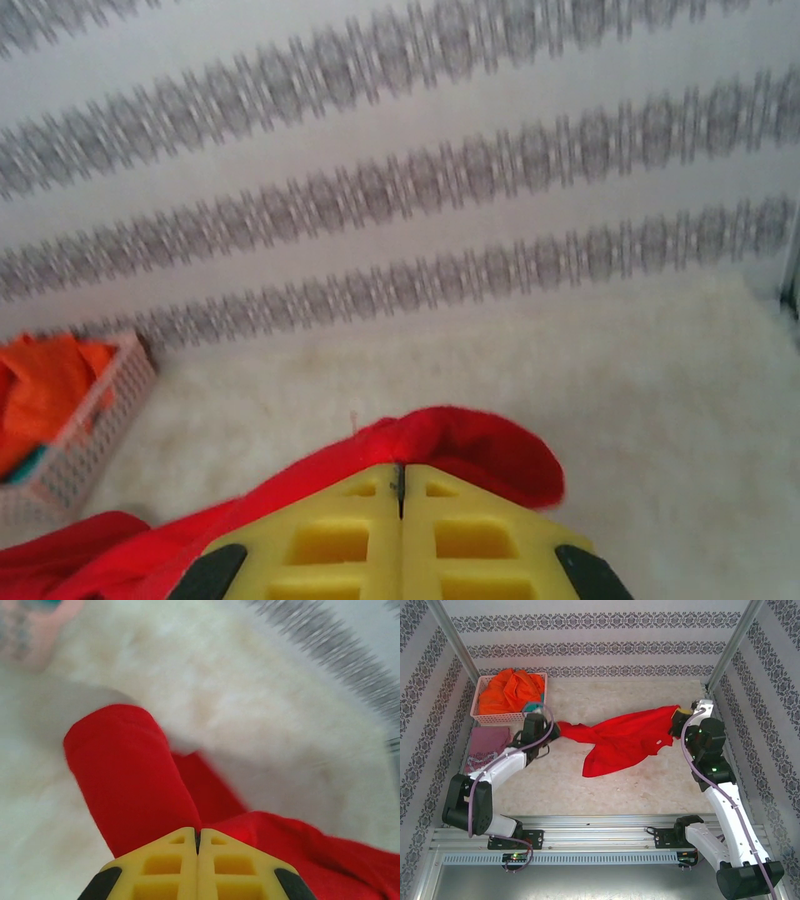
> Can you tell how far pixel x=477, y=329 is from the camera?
0.639 m
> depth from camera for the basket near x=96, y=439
0.602 m
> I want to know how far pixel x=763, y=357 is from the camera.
0.487 m
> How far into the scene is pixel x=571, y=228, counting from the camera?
0.559 m
